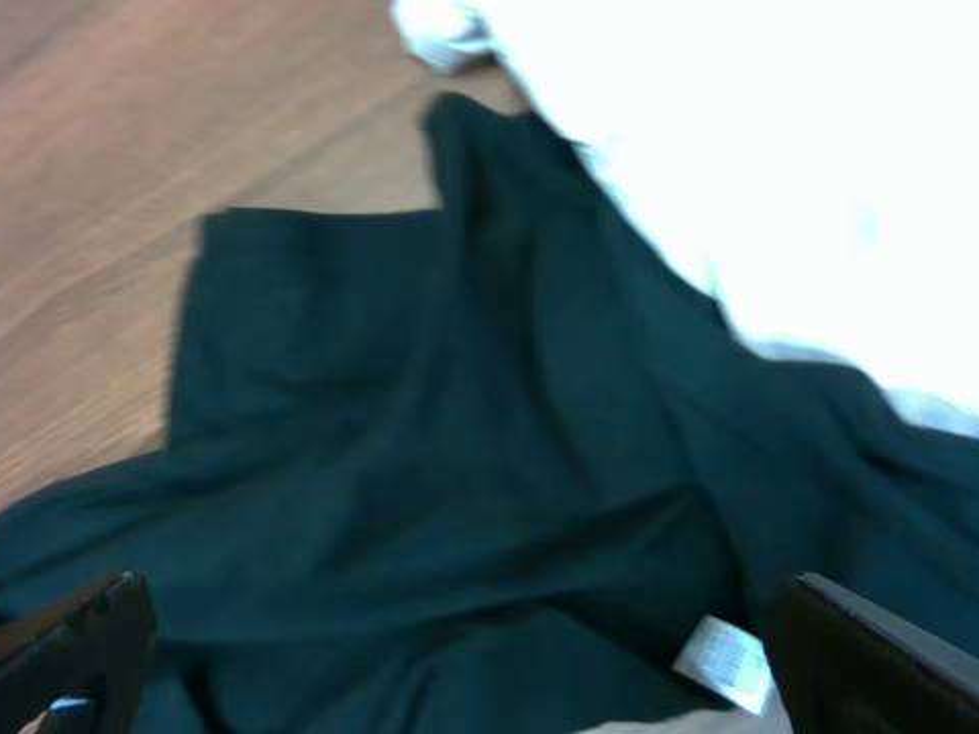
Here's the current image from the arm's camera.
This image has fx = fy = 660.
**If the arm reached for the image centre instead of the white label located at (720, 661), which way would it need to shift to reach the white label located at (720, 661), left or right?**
right

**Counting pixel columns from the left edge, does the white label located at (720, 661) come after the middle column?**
yes

